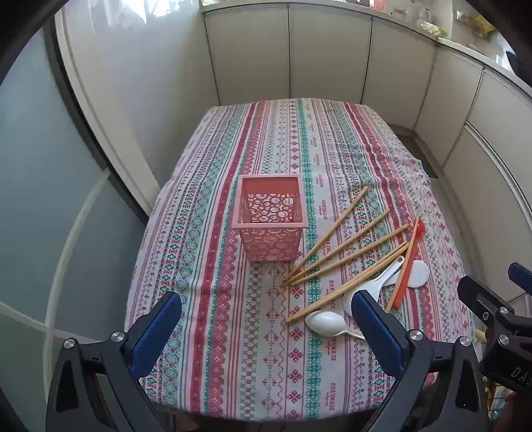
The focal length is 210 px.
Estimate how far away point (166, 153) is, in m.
0.58
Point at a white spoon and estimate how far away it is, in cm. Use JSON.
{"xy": [326, 323], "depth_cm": 22.7}
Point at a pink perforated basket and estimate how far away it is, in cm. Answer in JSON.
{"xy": [270, 231], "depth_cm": 22.0}
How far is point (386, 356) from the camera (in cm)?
6.4
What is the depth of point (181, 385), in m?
0.20
